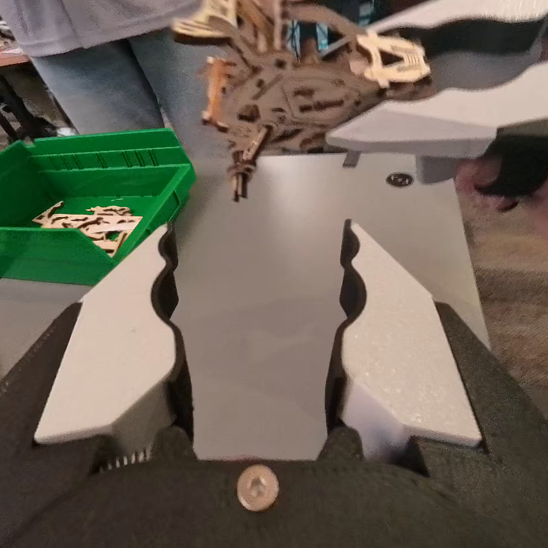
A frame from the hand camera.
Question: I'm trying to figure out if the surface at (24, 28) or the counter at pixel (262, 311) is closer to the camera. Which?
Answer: the counter at pixel (262, 311)

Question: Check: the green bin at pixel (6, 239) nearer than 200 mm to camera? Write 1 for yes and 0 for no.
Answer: 0

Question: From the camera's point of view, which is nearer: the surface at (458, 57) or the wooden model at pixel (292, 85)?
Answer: the wooden model at pixel (292, 85)

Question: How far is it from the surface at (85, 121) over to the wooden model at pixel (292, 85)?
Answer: 701 mm

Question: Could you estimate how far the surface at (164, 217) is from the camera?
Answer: 409 mm

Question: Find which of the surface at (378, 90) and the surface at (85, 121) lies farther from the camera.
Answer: the surface at (85, 121)

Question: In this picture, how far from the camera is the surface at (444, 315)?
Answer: 88 mm

